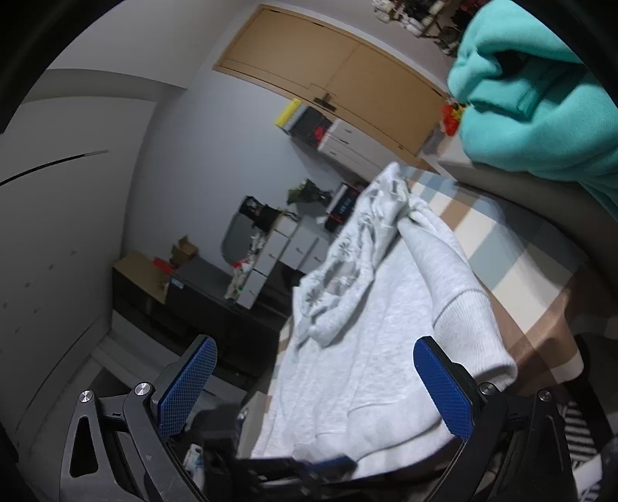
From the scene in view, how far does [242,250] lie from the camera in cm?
217.6

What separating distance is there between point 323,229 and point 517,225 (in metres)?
1.716

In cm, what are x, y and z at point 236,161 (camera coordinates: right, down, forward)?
(-72.4, -94.1, 193.3)

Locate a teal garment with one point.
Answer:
(541, 116)

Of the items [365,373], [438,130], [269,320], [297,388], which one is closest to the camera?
[365,373]

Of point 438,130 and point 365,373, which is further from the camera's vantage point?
point 438,130

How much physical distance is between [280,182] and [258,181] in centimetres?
20.4

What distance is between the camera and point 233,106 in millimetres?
1713

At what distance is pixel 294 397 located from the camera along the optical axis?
43.1 centimetres

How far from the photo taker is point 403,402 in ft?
0.594

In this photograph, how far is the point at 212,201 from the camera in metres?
2.094

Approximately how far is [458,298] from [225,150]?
2.246 metres

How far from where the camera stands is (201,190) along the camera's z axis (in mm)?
2053

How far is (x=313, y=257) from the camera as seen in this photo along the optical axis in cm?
182.3

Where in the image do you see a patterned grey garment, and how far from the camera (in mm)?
[348,247], 562 mm

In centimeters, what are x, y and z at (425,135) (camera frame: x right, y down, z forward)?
(95.5, -112.9, 168.7)

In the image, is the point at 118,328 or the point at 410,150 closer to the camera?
the point at 410,150

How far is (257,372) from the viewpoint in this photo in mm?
2475

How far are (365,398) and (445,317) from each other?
141 mm
